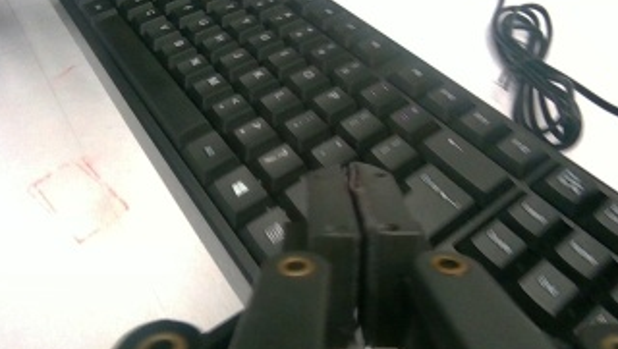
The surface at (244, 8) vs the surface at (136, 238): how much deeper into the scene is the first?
72 mm.
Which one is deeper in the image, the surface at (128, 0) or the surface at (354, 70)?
The surface at (128, 0).
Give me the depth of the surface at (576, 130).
175 mm.
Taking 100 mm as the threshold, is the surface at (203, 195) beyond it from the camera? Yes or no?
Yes.
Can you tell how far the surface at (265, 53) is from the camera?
208 mm.
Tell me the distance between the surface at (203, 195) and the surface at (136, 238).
34 mm.
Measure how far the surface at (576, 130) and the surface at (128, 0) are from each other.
242 mm.
